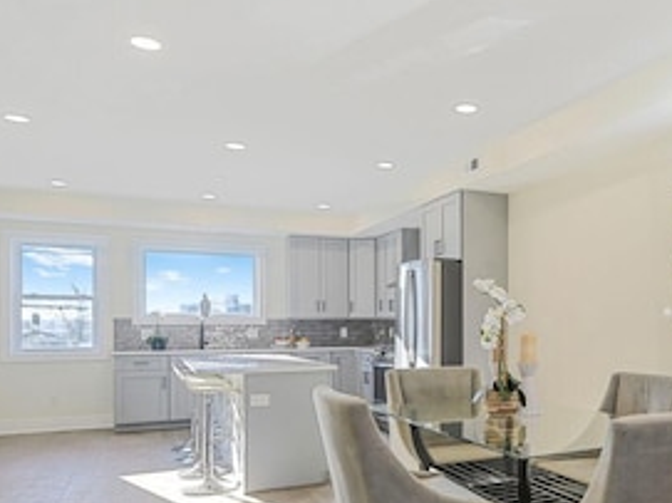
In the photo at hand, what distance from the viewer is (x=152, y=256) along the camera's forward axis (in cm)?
844

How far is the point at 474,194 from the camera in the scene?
552 centimetres

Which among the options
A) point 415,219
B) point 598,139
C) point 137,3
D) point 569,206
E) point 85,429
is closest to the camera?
point 137,3

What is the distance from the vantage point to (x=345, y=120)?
14.8ft

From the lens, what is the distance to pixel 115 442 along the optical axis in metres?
7.06

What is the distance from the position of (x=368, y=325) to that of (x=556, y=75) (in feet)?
18.7

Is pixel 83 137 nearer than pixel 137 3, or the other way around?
pixel 137 3

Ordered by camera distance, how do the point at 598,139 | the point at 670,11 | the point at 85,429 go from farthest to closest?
the point at 85,429 > the point at 598,139 > the point at 670,11

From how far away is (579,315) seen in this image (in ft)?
14.7

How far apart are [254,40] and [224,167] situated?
2791 millimetres

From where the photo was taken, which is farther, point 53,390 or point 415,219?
point 53,390

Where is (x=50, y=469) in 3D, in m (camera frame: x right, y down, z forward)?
(-2.17, 1.79, 5.83)

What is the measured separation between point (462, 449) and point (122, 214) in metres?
5.48

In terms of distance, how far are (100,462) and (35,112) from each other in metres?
2.91

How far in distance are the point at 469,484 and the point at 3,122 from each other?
3979 mm

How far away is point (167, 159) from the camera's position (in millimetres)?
5953

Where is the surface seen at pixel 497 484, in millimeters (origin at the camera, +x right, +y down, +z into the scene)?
(729, 1061, 2796)

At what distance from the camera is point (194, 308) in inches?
334

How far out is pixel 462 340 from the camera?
18.1 ft

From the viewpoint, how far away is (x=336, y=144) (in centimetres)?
517

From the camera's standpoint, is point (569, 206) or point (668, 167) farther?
point (569, 206)

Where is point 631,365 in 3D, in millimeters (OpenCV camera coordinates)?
(1905, 728, 3865)

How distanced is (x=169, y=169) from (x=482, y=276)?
9.37 feet
